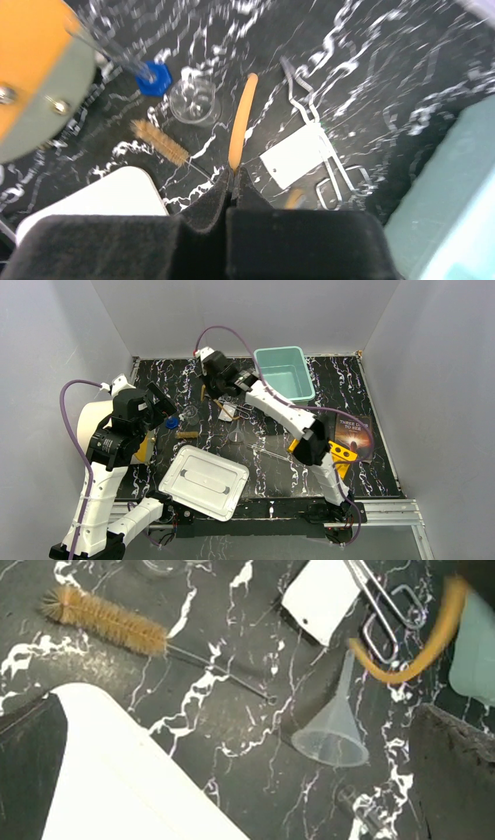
Q1. Compute the depth of the small white bag at (327, 590) in camera coordinates. Tell me briefly.
A1. Estimated at 520 mm.

Q2. What distance is the brown brush stick at (98, 621) from the camera at? Tell me briefly.
A2. About 423 mm.

Q3. what's the real distance the small white bag at (327, 590) to the brown brush stick at (98, 621)
Tell me briefly.
A3. The distance is about 209 mm.

Q4. I need to know: is the point at (368, 631) nearer the camera than the point at (201, 662) is? True or false?
A4. False

Q5. In this image, which is closer: the point at (246, 744) or the point at (47, 722)? Tell me briefly.
A5. I'd say the point at (47, 722).

